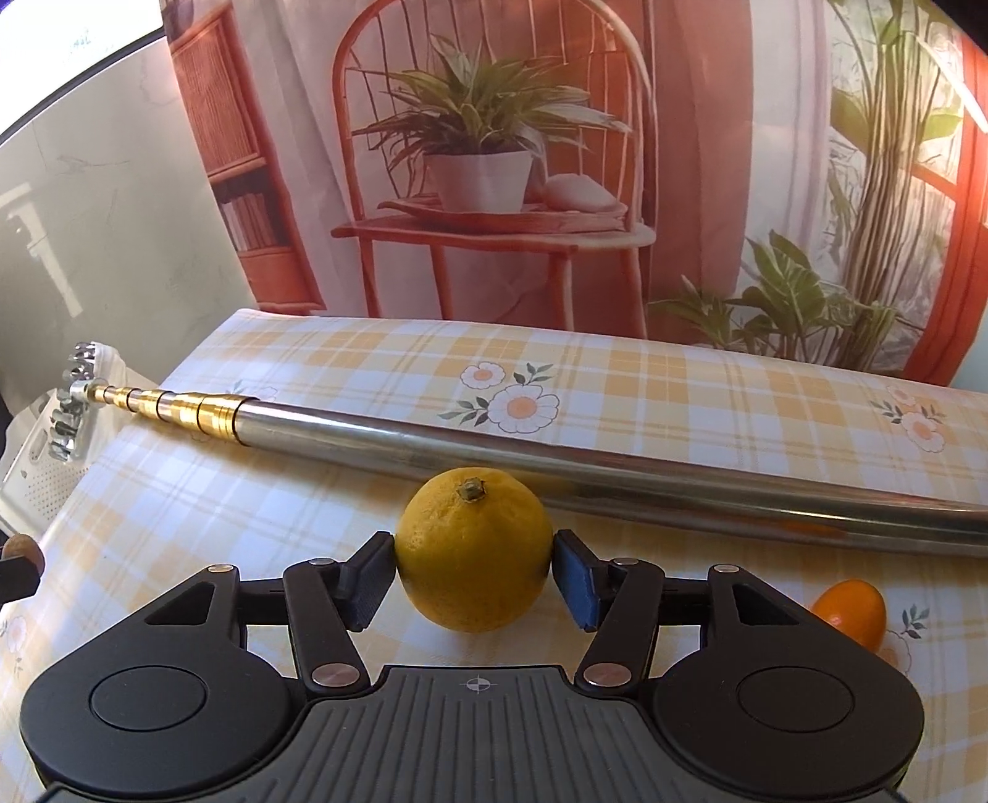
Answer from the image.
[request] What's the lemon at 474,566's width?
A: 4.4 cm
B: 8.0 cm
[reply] A: 4.4 cm
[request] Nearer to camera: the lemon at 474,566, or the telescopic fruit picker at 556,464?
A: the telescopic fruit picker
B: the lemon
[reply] B: the lemon
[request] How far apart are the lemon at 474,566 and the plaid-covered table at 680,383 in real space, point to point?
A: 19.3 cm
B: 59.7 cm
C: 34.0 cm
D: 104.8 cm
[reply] A: 19.3 cm
